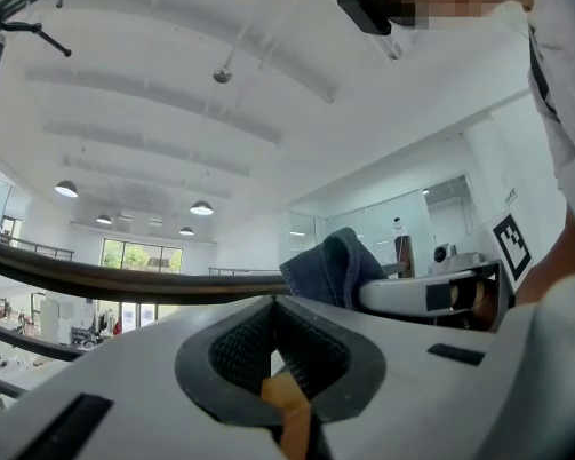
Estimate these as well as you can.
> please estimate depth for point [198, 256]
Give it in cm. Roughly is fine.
Point [198, 256] appears at a camera distance of 664 cm.
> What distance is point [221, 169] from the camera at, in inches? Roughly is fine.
The range from the camera to point [221, 169] is 196 in.
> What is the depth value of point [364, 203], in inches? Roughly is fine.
The camera sees point [364, 203] at a depth of 192 in.
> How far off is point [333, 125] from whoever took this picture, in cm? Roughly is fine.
The z-distance from the camera to point [333, 125] is 319 cm.
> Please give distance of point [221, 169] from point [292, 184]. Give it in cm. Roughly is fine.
The distance separating point [221, 169] and point [292, 184] is roughly 250 cm.
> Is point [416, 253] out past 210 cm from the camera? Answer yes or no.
Yes.
